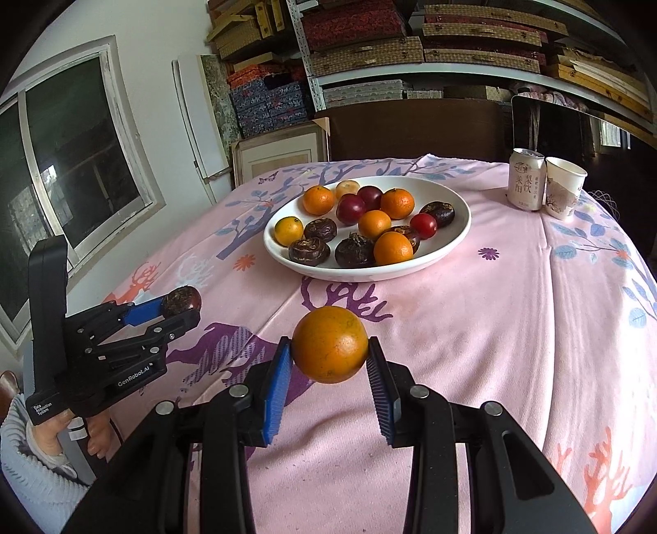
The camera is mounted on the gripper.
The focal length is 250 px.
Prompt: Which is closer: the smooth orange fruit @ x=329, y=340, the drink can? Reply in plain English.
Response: The smooth orange fruit is in front.

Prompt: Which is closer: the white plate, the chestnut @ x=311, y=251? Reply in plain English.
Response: The chestnut is in front.

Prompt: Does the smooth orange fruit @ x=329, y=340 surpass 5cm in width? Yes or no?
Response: no

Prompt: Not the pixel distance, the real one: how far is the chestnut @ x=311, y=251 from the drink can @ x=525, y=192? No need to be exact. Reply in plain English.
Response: Roughly 33cm.

